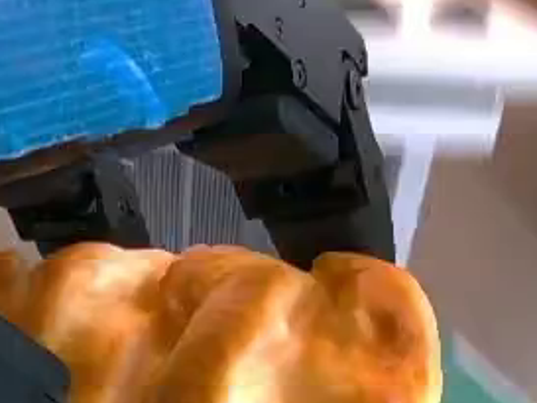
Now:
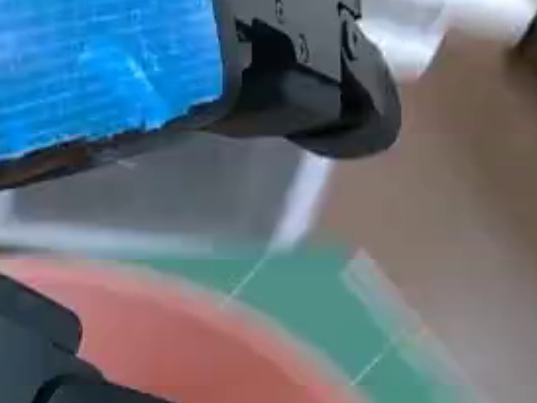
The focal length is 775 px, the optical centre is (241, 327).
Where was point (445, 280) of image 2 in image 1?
out of view
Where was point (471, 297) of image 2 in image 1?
out of view
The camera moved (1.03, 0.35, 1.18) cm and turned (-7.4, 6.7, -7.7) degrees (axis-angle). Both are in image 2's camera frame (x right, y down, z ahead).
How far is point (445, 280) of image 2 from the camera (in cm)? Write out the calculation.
Same point in image 1: out of view, so can't triangulate
Depth by eye ≈ 194.5 cm
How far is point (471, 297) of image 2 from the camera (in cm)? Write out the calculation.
Same point in image 1: out of view, so can't triangulate
Depth by eye ≈ 191.2 cm
